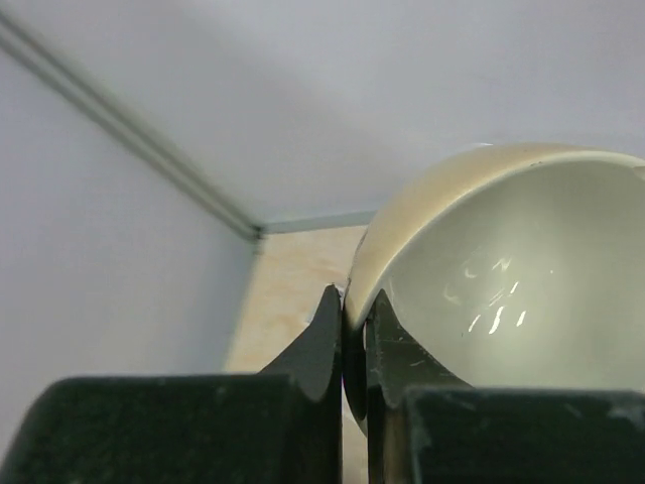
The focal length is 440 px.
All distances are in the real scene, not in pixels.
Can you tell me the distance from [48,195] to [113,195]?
77mm

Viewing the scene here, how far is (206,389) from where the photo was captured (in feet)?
0.114

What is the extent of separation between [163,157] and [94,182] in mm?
100

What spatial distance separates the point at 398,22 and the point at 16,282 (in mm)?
463

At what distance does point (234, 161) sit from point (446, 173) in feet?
1.770

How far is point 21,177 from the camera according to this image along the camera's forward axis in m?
0.492

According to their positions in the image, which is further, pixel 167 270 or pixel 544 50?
pixel 167 270

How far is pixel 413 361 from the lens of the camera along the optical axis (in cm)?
8.3

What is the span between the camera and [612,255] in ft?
0.475

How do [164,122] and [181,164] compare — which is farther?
[181,164]

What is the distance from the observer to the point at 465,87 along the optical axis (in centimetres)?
42.0

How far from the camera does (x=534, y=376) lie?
165mm

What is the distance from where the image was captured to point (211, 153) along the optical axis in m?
0.622

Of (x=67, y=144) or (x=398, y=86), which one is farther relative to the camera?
(x=67, y=144)

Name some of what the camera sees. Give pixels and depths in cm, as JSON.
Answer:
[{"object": "beige bowl", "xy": [529, 272], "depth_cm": 16.4}]

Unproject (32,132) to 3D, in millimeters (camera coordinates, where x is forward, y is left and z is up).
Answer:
(504, 318, 121)

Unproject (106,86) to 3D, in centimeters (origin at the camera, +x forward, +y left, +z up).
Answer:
(54.3, 25.9, 18.7)

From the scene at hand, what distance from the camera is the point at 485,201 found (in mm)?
150
